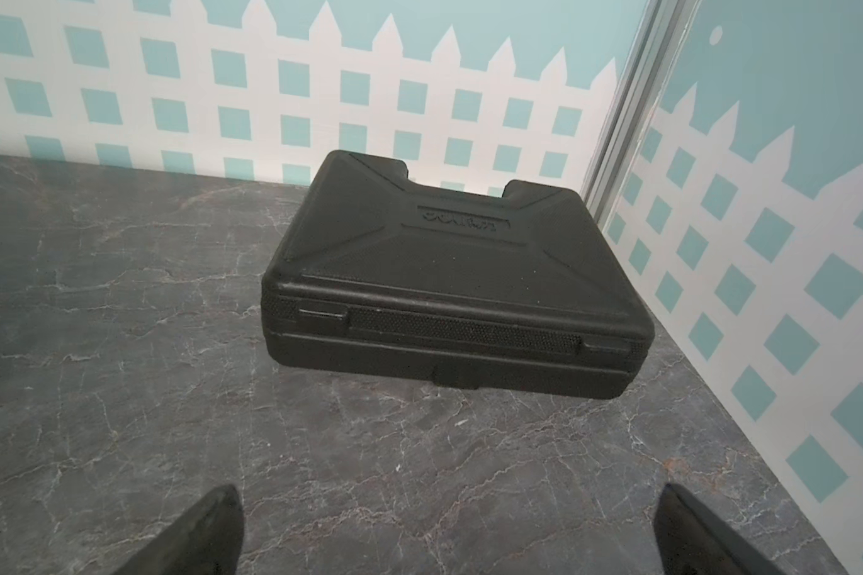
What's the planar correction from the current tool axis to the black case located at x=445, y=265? Left 0.5 centimetres / down 2.2 centimetres.
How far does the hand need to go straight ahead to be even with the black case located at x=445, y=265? Around 17.2 centimetres.
